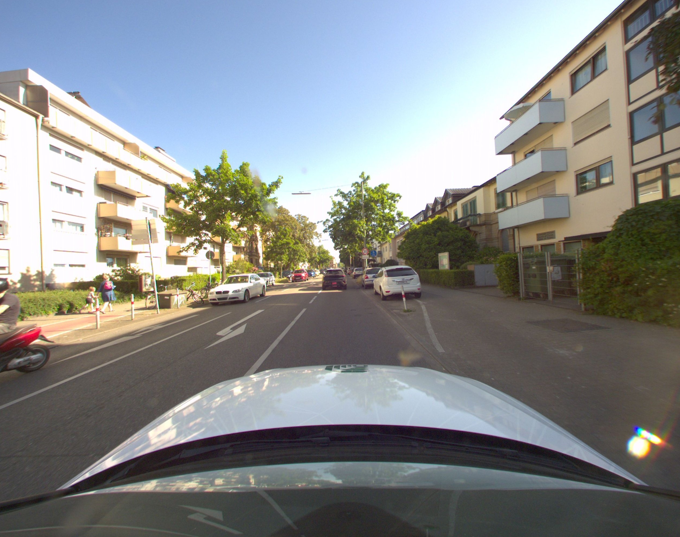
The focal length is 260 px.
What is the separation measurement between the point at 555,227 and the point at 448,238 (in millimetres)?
6224

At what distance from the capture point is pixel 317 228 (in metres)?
59.9

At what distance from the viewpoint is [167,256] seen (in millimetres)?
30093

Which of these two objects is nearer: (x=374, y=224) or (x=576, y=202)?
(x=576, y=202)

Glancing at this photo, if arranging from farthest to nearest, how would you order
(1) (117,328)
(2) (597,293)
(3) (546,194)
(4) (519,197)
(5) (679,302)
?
(4) (519,197) → (3) (546,194) → (1) (117,328) → (2) (597,293) → (5) (679,302)

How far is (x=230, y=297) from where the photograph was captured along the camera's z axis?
12653mm

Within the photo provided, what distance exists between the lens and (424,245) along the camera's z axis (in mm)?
19356

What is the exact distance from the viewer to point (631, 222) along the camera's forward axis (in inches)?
221

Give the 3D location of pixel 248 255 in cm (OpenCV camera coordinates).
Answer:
(-1952, -284, 5648)

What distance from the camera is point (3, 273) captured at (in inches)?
617

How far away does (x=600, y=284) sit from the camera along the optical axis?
598 cm

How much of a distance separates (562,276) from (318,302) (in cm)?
890

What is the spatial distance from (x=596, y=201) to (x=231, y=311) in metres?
18.4

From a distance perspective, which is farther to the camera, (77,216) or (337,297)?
(77,216)

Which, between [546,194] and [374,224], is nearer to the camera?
[546,194]

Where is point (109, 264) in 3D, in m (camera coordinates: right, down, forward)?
(-20.10, -0.35, 23.10)

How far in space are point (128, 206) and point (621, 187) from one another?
33372mm

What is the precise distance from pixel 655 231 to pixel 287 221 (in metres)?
50.6

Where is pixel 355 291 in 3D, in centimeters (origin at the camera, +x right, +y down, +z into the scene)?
(104, 144, 1682)

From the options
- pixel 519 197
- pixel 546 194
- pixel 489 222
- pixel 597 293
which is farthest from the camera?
pixel 489 222

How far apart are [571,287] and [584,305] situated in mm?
509

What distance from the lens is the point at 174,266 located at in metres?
31.4

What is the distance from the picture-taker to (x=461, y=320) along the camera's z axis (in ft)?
21.6
